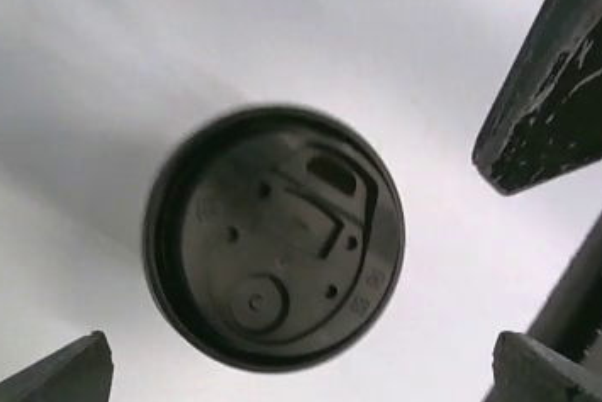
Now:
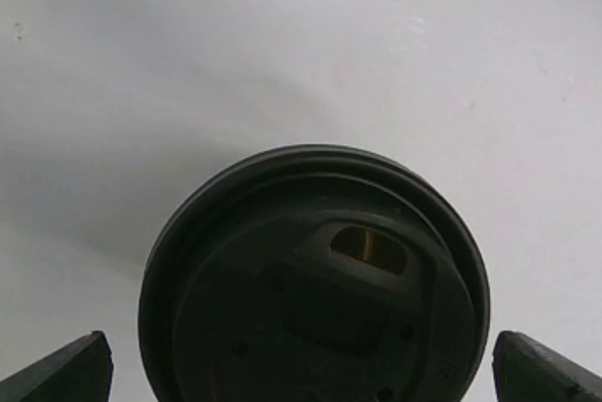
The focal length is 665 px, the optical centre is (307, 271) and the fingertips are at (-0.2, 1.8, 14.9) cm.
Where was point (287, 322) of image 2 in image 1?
[268, 220]
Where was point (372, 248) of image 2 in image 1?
[333, 174]
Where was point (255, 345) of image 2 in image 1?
[243, 232]
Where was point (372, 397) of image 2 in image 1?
[321, 292]
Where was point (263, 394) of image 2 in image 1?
[243, 277]
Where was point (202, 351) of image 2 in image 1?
[203, 233]
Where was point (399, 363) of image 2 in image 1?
[344, 268]
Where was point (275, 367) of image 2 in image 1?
[254, 255]
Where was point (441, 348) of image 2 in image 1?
[374, 259]
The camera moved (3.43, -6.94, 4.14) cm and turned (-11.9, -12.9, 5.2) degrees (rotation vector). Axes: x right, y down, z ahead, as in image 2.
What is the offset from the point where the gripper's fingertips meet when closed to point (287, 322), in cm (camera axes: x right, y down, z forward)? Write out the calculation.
Match in image 1: (268, 220)
Lens distortion: small
Without the rotation = (268, 220) rotated by (11.9, 12.9, -5.2) degrees = (409, 72)
Disparity in y = 72 - 322 = -250 px
Pixels from centre = 72 - 271 = -199 px
Depth = (focal length * move down - pixels from centre * move ahead) / disparity = (665 * (-6.94) - (-199) * 4.14) / (-250) = (-4615.1 - (-823.86)) / (-250) = -3791.24 / (-250) = 15.2 cm
Right of the camera = (x - centre x) * depth / focal length = (287 - 307) * 15.2 / 665 = -0.5 cm
Down from the camera = (y - centre y) * depth / focal length = (322 - 271) * 15.2 / 665 = 1.2 cm
From the fingertips = (right, down, depth) - fingertips = (-0.5, 1.2, 15.2) - (-0.2, 1.8, 14.9) = (-0.3, -0.6, 0.3) cm
If I closed now, would that point be between the fingertips? maybe
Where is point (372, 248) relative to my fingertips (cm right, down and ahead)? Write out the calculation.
Match in image 1: (333, 174)
Lens distortion: small
Without the rotation = (333, 174) rotated by (11.9, 12.9, -5.2) degrees = (477, 10)
Disparity in y = 10 - 248 = -238 px
Pixels from centre = 10 - 271 = -261 px
Depth = (focal length * move down - pixels from centre * move ahead) / disparity = (665 * (-6.94) - (-261) * 4.14) / (-238) = (-4615.1 - (-1080.54)) / (-238) = -3534.56 / (-238) = 14.9 cm
Right of the camera = (x - centre x) * depth / focal length = (372 - 307) * 14.9 / 665 = 1.5 cm
Down from the camera = (y - centre y) * depth / focal length = (248 - 271) * 14.9 / 665 = -0.5 cm
From the fingertips = (right, down, depth) - fingertips = (1.5, -0.5, 14.9) - (-0.2, 1.8, 14.9) = (1.7, -2.3, 0.0) cm
If I closed now, would that point be between the fingertips? no
